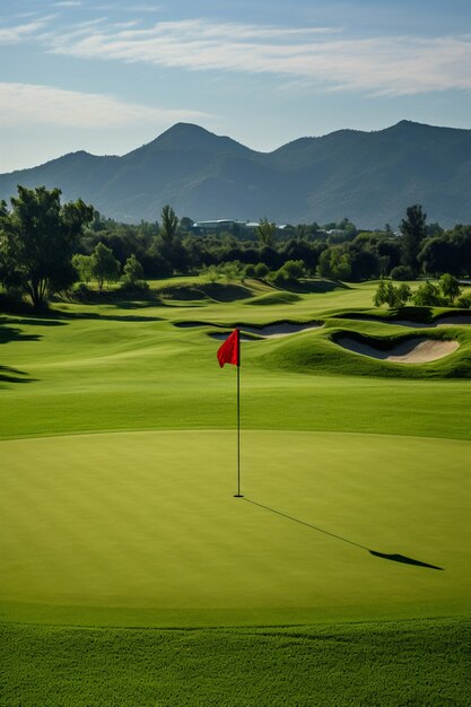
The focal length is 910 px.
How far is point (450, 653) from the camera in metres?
10.1

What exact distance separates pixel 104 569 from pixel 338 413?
1795 centimetres

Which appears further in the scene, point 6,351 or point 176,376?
point 6,351

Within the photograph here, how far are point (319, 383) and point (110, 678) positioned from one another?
29053mm

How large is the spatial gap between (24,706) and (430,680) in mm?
4186

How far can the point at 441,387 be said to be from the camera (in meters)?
35.5

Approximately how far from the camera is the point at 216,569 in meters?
12.6

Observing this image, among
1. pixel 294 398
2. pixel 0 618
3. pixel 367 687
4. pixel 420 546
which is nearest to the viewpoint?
pixel 367 687

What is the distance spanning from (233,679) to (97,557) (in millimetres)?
4278

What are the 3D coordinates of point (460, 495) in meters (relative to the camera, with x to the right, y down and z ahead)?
(4.22, 2.66, 17.05)

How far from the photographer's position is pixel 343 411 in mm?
30359

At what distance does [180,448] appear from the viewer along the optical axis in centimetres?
2245

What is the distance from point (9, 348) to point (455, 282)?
1398 inches

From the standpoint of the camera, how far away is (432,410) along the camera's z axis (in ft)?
98.9

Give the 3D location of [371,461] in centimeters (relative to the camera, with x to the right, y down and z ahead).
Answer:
(311, 247, 2081)

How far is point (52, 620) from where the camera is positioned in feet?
35.8

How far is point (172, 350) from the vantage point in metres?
50.6

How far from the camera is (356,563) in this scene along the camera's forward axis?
12.9m

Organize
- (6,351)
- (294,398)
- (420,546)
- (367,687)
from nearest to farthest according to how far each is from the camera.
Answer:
(367,687) → (420,546) → (294,398) → (6,351)

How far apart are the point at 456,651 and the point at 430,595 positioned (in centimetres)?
153

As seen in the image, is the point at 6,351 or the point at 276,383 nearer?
the point at 276,383

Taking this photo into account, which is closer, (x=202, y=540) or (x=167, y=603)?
(x=167, y=603)

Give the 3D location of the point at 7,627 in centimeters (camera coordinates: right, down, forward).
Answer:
(-272, 326, 1080)
